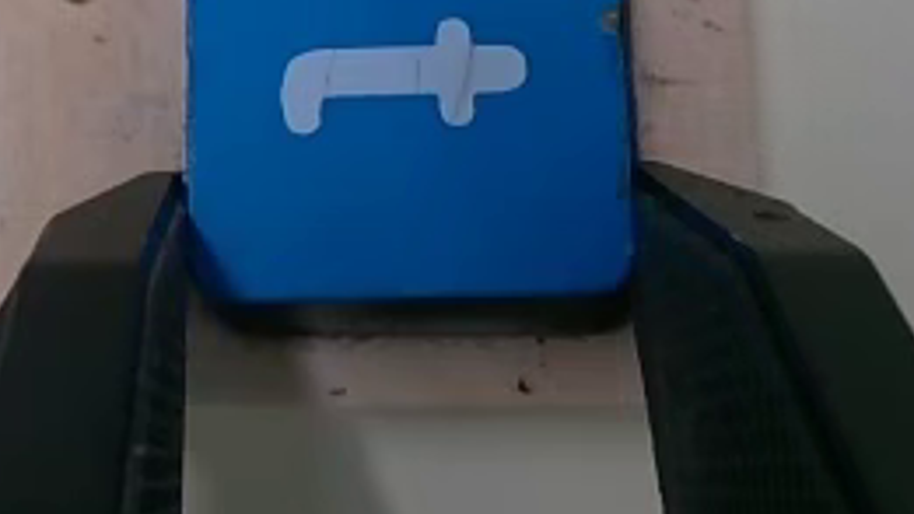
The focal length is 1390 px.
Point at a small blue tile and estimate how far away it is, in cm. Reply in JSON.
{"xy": [407, 78], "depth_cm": 9.8}
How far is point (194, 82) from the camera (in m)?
0.094
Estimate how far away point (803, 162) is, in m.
0.116
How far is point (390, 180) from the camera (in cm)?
9.8
